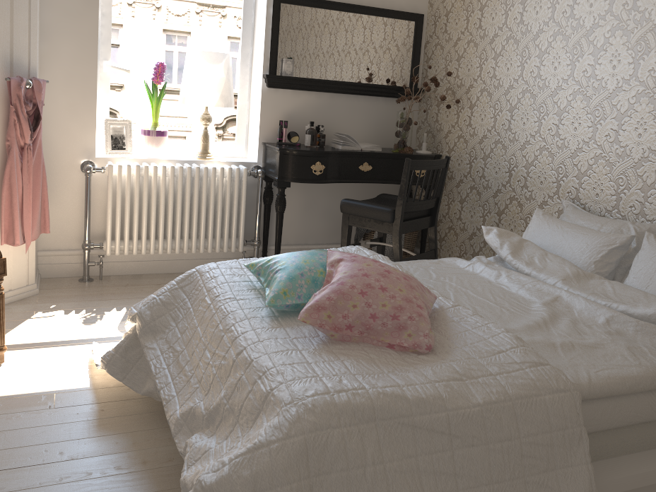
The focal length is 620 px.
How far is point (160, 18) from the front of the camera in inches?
146

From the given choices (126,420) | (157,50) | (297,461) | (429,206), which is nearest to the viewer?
(297,461)

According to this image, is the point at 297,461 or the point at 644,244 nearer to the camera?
the point at 297,461

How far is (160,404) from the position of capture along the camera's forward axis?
2308mm

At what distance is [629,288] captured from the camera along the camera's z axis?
215 centimetres

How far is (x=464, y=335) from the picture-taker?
5.60ft

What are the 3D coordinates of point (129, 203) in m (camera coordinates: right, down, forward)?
(-1.11, -0.24, 3.52)

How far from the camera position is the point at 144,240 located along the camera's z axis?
3.60 meters

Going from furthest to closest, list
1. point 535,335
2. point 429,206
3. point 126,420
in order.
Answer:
point 429,206
point 126,420
point 535,335

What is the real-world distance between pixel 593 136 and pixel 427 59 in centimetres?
160

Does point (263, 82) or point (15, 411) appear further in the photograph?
point (263, 82)

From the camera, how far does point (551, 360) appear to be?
1688mm

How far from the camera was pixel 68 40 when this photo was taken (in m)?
3.33

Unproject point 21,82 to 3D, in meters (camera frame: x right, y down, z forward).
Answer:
(-1.45, -0.77, 2.91)

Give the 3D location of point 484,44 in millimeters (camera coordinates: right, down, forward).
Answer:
(913, -1169, 3525)

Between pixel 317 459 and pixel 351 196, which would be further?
pixel 351 196

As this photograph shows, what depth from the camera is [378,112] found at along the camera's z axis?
13.5 feet

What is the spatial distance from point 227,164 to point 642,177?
91.4 inches

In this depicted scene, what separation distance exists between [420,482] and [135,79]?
3.15 meters

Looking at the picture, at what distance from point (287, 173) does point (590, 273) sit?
1.85 meters

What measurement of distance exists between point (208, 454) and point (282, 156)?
2.33m

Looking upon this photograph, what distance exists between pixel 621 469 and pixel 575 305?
0.61 metres

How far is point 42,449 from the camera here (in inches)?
78.6
